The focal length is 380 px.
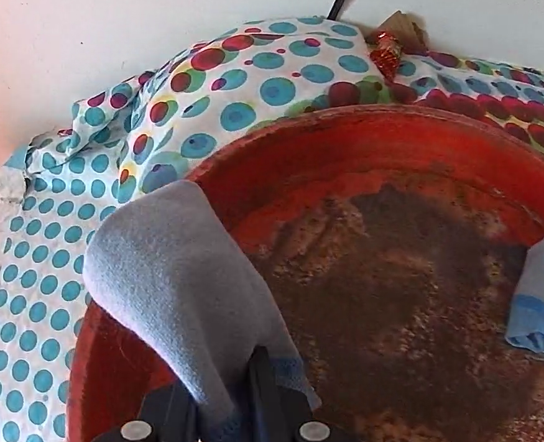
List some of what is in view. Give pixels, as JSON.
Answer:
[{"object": "grey sock", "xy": [180, 286]}]

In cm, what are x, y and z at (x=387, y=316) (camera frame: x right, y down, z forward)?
(6.1, 4.8, 18.8)

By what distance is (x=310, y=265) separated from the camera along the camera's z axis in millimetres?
207

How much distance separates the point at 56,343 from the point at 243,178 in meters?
0.276

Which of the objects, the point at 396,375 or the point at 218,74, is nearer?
the point at 396,375

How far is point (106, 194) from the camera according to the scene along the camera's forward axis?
430 mm

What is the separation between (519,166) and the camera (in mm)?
212

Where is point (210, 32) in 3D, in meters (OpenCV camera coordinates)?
(-0.056, -0.192, 0.349)

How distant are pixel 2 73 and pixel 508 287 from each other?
22.41 inches

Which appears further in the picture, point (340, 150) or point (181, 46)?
point (181, 46)

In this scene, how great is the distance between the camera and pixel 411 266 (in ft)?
0.670

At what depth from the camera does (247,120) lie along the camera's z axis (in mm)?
254

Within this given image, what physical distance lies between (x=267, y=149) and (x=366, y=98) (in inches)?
3.86

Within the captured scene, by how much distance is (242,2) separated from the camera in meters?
0.322

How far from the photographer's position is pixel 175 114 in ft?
0.916

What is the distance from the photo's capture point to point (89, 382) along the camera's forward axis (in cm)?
13.7

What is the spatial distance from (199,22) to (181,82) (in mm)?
102

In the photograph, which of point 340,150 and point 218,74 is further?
point 218,74
